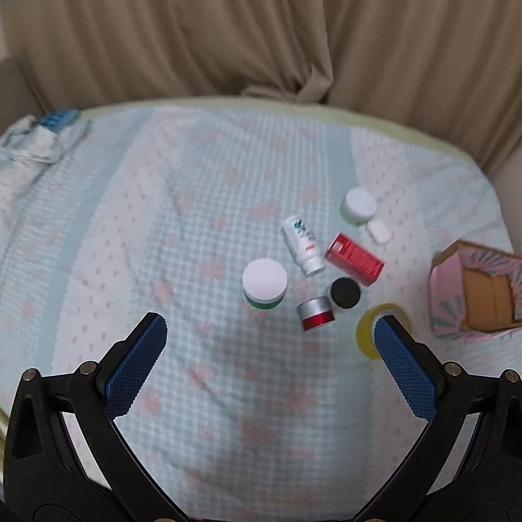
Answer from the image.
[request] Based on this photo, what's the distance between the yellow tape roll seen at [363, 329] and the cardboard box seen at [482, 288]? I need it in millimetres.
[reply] 356 mm
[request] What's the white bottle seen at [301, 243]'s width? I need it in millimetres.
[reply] 46 mm
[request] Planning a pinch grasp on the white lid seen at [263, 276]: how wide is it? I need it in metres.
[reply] 0.066 m
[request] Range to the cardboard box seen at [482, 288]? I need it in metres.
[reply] 0.420 m
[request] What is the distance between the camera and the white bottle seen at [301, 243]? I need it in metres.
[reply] 0.403 m
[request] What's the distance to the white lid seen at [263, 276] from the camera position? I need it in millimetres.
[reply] 364 mm
